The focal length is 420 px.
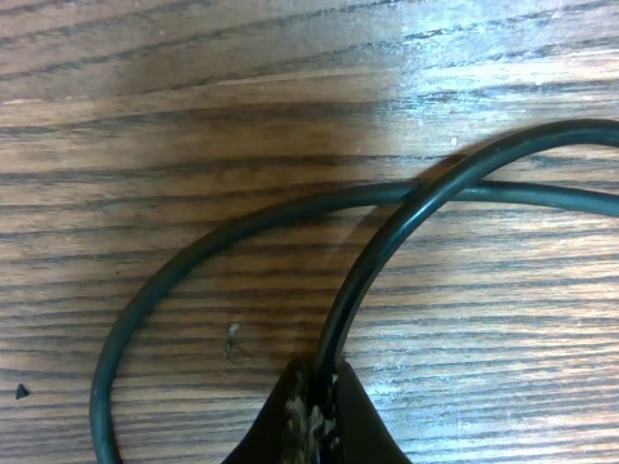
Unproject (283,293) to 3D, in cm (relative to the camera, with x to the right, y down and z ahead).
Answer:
(-0.6, 1.3, 9.0)

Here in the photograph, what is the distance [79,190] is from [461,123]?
77mm

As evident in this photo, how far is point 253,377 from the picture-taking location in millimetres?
96

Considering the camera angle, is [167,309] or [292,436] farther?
[167,309]

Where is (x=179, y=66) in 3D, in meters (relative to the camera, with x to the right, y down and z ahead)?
(-0.024, -0.031, 0.079)

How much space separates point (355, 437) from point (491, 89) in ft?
0.22

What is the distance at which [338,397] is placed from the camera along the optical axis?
0.239 feet

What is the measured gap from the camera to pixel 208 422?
0.10m

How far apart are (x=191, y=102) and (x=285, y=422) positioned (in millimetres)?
60

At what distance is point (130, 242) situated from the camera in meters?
0.09

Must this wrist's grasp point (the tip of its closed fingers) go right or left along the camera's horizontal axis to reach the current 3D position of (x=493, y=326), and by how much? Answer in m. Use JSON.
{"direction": "right", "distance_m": 0.038}

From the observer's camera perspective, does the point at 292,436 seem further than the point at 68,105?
No

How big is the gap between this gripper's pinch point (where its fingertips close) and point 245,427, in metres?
0.02

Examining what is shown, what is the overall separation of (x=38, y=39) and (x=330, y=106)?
0.182 ft

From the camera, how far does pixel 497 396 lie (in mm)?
97

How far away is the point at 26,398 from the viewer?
99mm

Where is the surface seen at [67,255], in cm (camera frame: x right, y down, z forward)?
(-5.1, 0.5, 9.0)

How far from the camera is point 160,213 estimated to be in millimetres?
87

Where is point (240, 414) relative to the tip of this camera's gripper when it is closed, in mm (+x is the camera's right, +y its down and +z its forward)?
(-19, 9, 4)

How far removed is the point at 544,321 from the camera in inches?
3.59

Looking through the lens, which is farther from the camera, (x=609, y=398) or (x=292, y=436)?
(x=609, y=398)

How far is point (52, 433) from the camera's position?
0.10 meters

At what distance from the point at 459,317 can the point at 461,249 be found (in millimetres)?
16

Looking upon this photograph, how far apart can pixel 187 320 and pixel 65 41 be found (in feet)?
0.20
